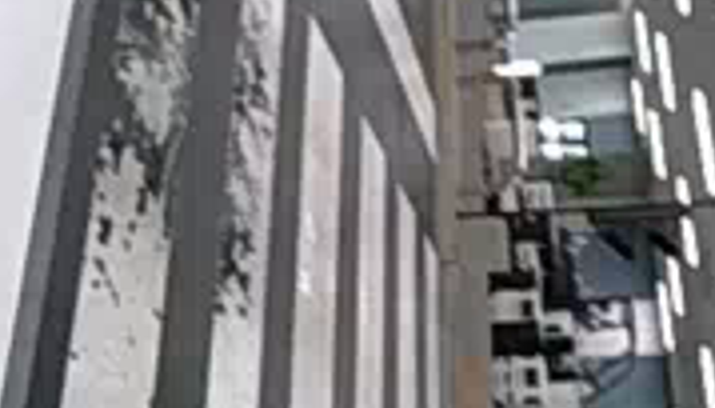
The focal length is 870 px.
larger camera distance the spot at (277,2) or the spot at (337,18): The spot at (337,18)
larger camera distance the spot at (485,202) or the spot at (393,170): The spot at (485,202)
larger camera distance the spot at (277,210) or the spot at (589,358): The spot at (589,358)
viewer distance to the spot at (405,74): 6.0 m
true distance the spot at (277,2) to the spot at (589,358): 4.9 m
est. distance the spot at (277,210) to the spot at (337,18): 1.5 m
